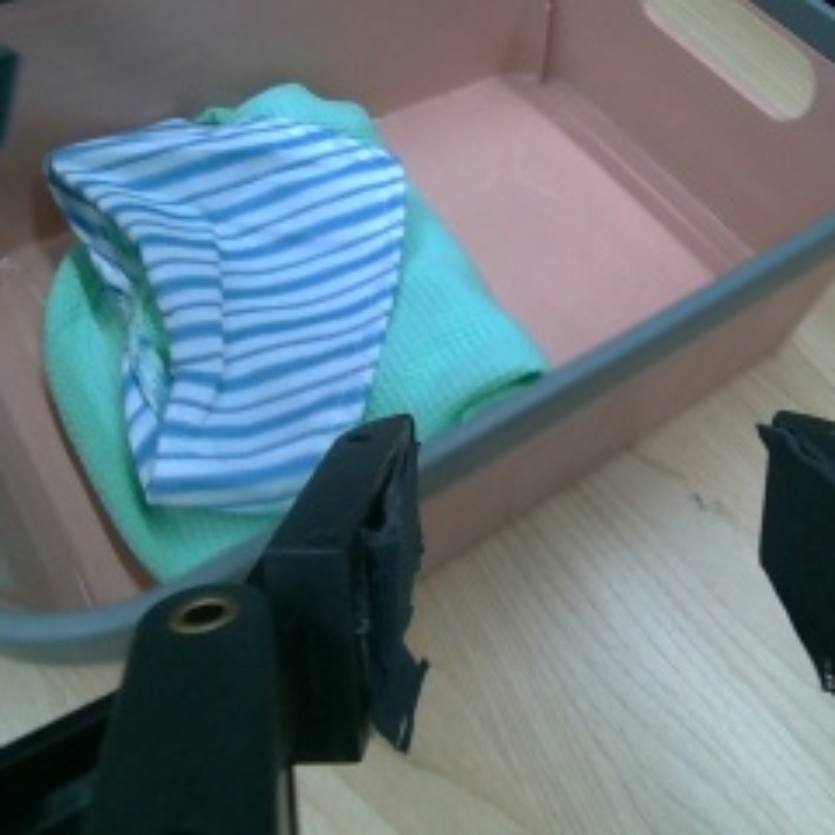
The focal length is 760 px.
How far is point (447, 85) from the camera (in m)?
0.32
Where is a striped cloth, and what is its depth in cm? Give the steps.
Pixel: (234, 217)
Edge pixels: (126, 343), (400, 261)
Span in the image = √((400 - 126)² + (343 - 261)²) = 286 px
True span ≈ 8.3 cm
Distance = focal length × true span / span in the image = 760 × 8.3 / 286 = 22.1 cm
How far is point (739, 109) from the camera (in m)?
0.27
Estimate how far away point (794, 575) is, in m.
0.09
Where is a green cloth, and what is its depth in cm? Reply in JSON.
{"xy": [460, 356], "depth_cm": 22.2}
